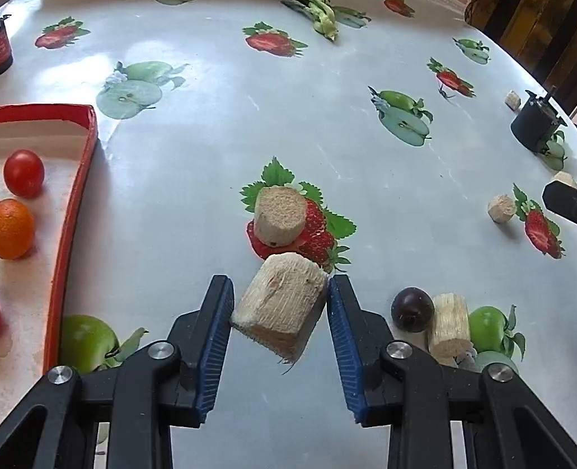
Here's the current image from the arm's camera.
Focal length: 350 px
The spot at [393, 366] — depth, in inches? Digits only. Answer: 3.0
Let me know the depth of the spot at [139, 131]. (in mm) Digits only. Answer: 245
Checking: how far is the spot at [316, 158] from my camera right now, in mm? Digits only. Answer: 269
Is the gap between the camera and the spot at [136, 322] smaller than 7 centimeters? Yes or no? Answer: No.
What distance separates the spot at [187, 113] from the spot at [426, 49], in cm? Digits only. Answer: 41.7
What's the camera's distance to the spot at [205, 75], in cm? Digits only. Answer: 29.9
